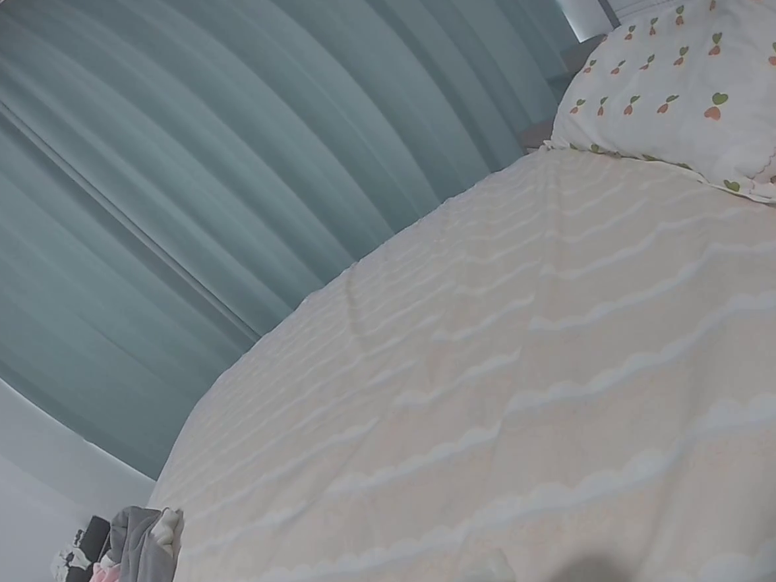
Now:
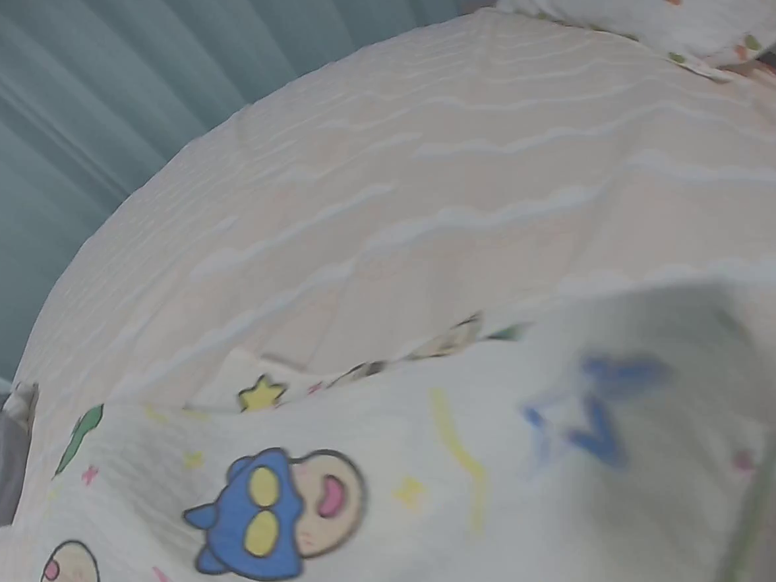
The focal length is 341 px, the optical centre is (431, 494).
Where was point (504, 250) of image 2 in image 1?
[586, 541]
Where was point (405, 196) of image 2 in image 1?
[503, 455]
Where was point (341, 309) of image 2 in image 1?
[456, 579]
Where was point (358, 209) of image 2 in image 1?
[465, 462]
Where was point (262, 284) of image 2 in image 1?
[390, 524]
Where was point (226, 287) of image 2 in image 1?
[359, 512]
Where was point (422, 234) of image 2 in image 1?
[519, 510]
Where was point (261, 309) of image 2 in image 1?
[391, 551]
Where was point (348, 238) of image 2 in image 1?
[459, 498]
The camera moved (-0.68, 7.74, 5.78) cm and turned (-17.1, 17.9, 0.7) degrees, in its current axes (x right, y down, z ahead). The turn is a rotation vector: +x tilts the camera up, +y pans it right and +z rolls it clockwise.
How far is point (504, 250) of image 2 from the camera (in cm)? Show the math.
Match in image 1: (586, 541)
Lens distortion: too large to triangulate
Depth by eye ≈ 12.9 cm
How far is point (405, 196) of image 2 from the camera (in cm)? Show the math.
Match in image 1: (503, 455)
Lens distortion: too large to triangulate
Depth by eye ≈ 15.8 cm
